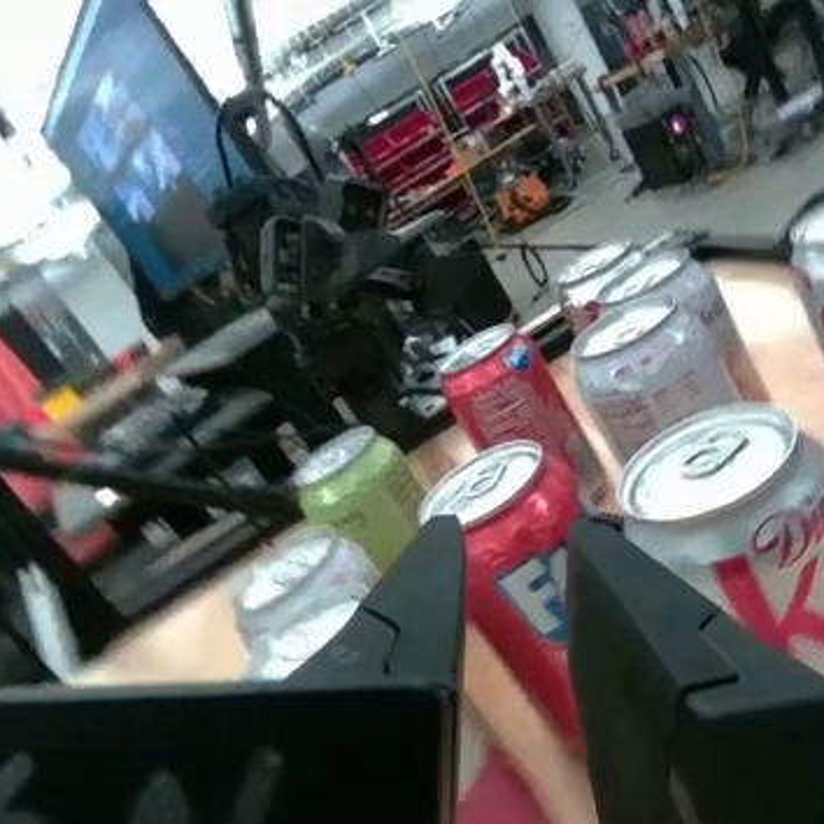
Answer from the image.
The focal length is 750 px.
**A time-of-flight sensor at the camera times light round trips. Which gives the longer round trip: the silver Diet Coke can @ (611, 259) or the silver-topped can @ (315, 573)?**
the silver Diet Coke can

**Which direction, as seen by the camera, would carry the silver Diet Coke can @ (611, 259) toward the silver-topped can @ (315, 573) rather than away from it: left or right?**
left

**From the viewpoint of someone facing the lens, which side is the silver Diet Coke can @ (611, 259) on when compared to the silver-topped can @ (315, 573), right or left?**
left

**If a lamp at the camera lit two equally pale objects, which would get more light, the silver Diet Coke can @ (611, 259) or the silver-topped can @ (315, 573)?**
the silver-topped can

